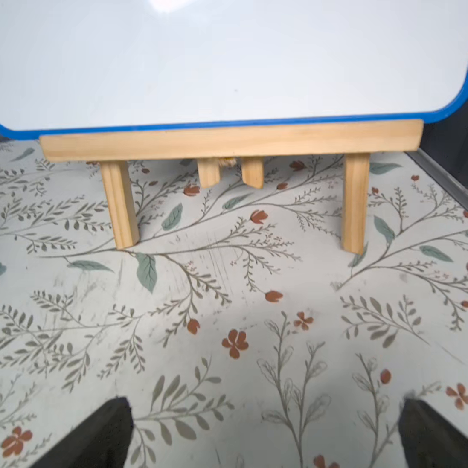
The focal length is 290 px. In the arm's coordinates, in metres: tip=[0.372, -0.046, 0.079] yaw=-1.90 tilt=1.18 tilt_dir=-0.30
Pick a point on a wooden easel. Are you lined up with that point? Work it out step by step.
Wooden easel: at (217, 58)
Going straight down, the gripper lands at: (277, 452)
Error right in the image ≈ -0.026 m
Error up in the image ≈ 0.137 m
Image right, in the arm's axes = (cos(yaw), sin(yaw)) = (cos(-1.90), sin(-1.90)) = (-0.323, -0.946)
Image up, in the arm's axes = (-sin(yaw), cos(yaw)) = (0.946, -0.323)
Move = error right × image right + error up × image up = -0.026 × (-0.323, -0.946) + 0.137 × (0.946, -0.323) = (0.138, -0.020) m
Goal = tip + move = (0.372, -0.046) + (0.138, -0.020) = (0.510, -0.066) m
Distance to move = √(0.138² + (-0.020)²) = 0.139 m
Lined up (within 0.02 m)? 0.139 ≥ 0.02, so no
